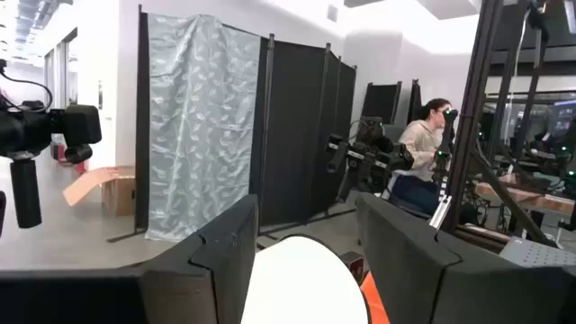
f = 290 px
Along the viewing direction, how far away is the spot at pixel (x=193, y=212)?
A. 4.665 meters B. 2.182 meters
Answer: B.
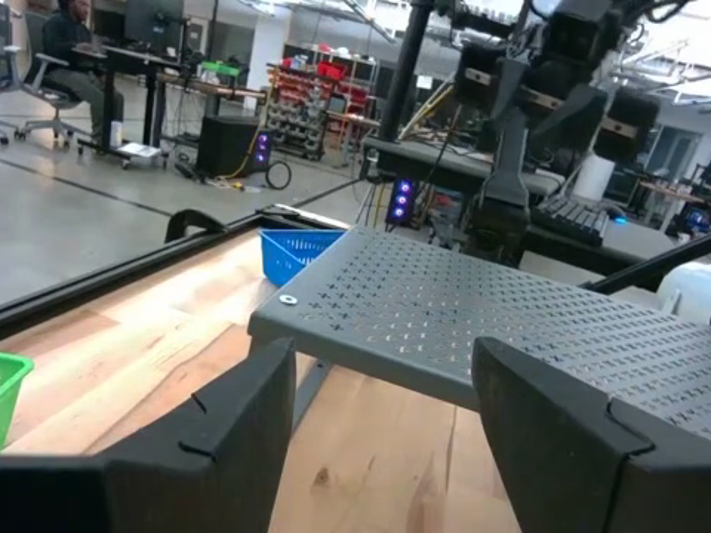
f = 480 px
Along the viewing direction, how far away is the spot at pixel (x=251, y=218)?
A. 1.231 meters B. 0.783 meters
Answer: B.
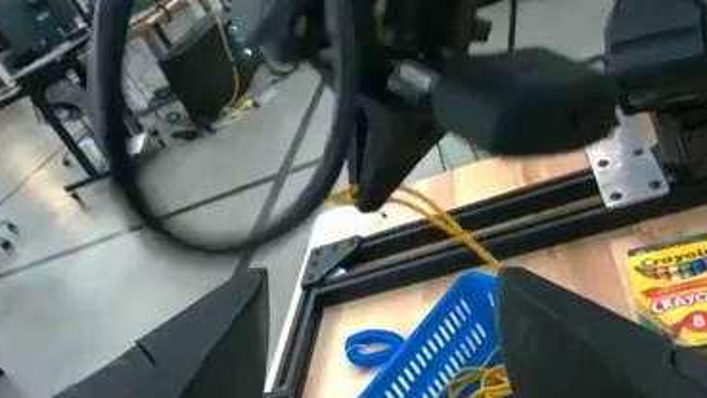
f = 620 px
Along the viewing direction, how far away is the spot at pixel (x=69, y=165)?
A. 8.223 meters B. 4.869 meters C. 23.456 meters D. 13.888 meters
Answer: B.
